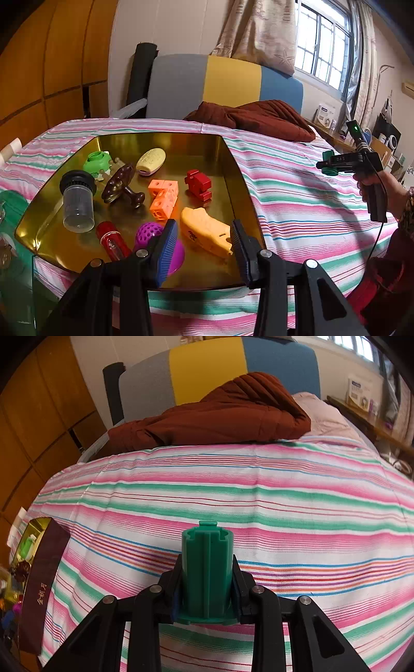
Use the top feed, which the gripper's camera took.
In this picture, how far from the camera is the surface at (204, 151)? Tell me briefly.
The distance between the lens and the surface at (204, 151) is 13.0 in.
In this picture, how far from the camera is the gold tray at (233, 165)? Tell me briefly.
The distance between the lens and the gold tray at (233, 165) is 8.9 in.
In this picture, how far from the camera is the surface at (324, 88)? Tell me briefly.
The distance between the lens and the surface at (324, 88) is 43.2 in.
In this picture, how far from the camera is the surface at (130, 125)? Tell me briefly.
The distance between the lens and the surface at (130, 125) is 18.4 in.
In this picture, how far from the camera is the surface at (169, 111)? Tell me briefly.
The distance between the lens and the surface at (169, 111) is 39.0 in.
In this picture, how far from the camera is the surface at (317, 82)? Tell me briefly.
The distance between the lens and the surface at (317, 82) is 42.5 in.
